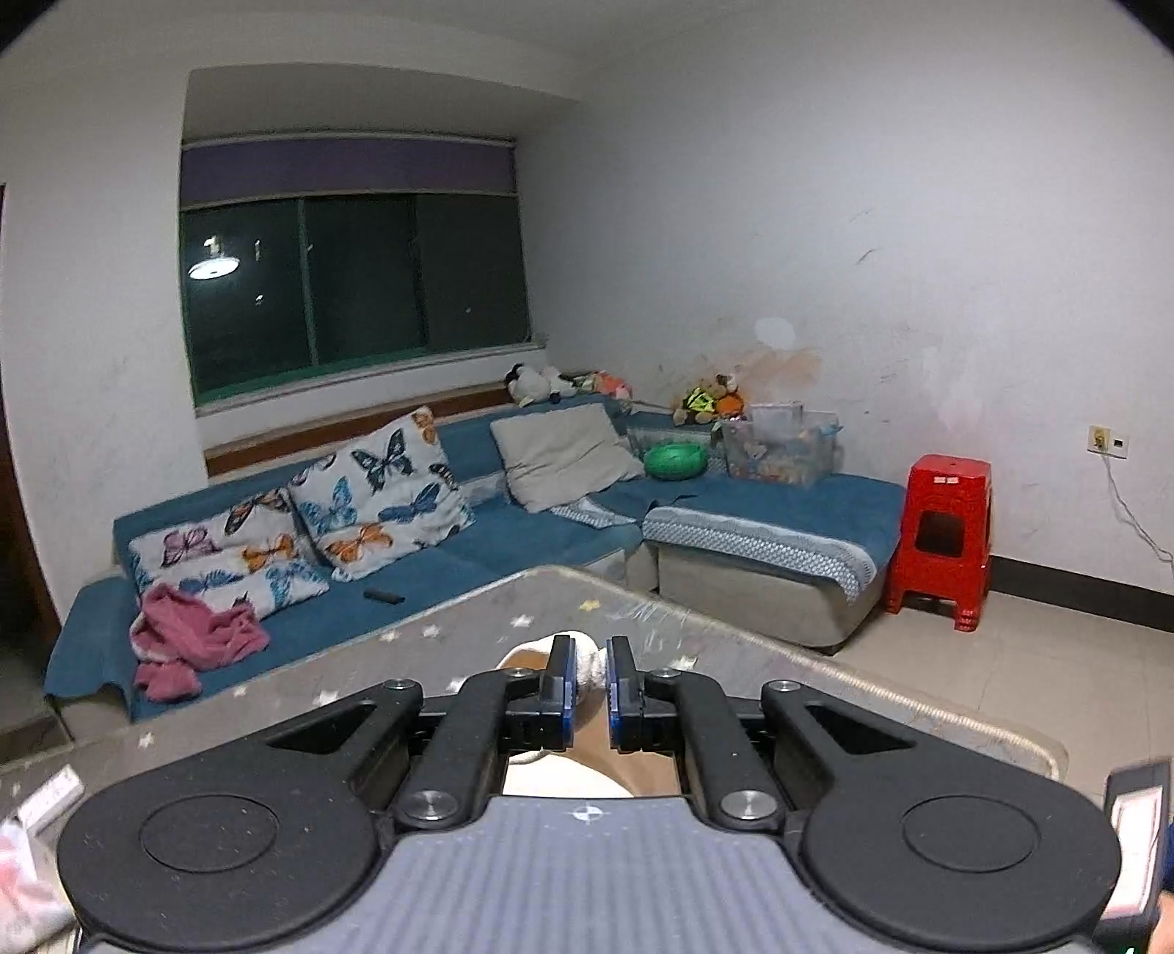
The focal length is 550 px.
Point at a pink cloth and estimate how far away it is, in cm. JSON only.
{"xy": [177, 634], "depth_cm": 109.4}
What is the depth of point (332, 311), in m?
2.396
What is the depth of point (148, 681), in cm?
95.7
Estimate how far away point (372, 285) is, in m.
2.504
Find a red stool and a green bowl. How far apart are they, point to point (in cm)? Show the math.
Red stool: at (943, 551), depth ≈ 152.4 cm
Green bowl: at (670, 461), depth ≈ 219.7 cm
Difference in the image plane ≈ 90.6 cm
Depth difference = 219.7 - 152.4 = 67.3 cm
Straight-line distance = √(difference in the image plane² + depth difference²) = √(90.6² + 67.3²) = 112.9 cm
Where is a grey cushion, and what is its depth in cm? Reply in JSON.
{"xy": [560, 455], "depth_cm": 229.2}
